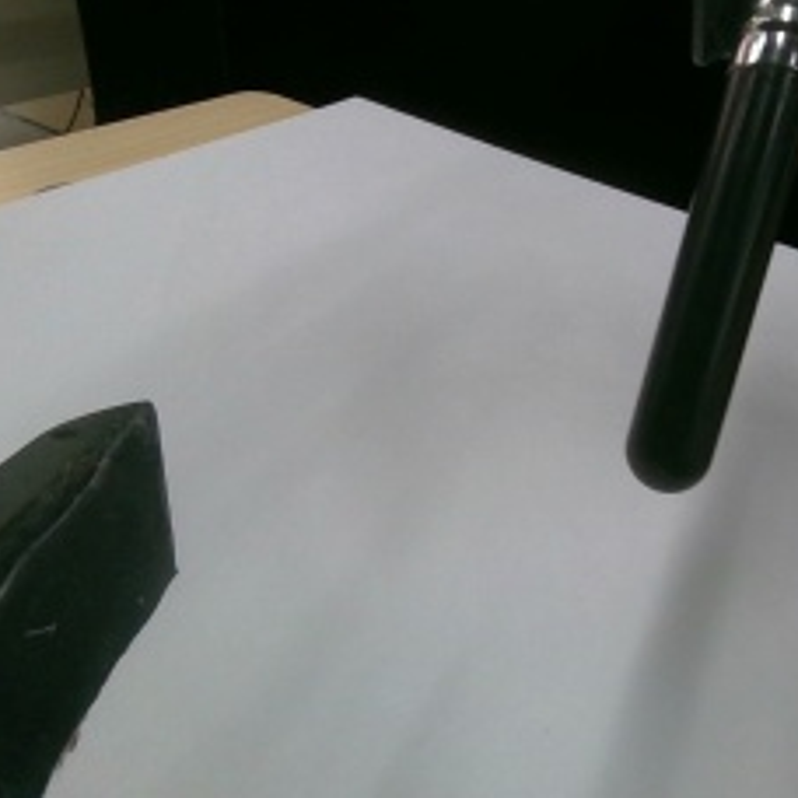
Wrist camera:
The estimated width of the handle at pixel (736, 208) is 0.014 m.
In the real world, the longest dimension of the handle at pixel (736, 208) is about 0.077 m.
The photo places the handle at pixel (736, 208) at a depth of 0.133 m.
